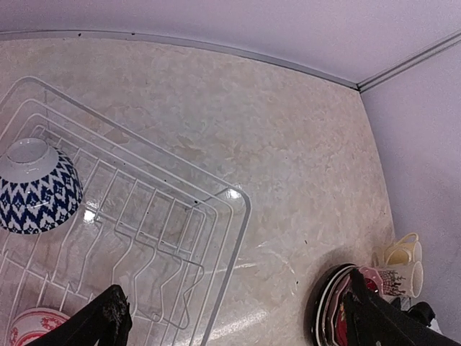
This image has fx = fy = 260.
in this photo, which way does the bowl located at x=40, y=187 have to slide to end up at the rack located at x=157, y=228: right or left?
Right
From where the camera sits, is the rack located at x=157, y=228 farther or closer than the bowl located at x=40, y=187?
Farther
